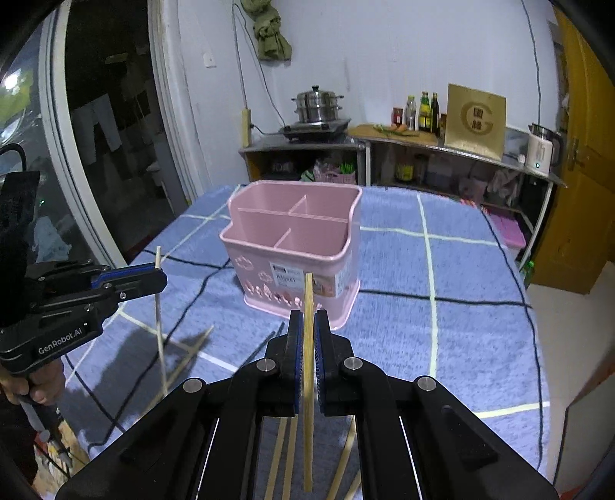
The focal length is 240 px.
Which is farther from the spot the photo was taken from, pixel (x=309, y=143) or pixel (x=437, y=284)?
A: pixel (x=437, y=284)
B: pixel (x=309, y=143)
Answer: B
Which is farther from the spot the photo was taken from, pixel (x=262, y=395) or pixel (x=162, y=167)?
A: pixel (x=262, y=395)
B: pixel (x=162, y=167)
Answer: B
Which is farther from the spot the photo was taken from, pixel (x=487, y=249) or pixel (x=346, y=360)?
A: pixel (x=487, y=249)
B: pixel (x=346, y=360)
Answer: A
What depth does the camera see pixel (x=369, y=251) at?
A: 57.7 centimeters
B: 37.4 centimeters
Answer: B
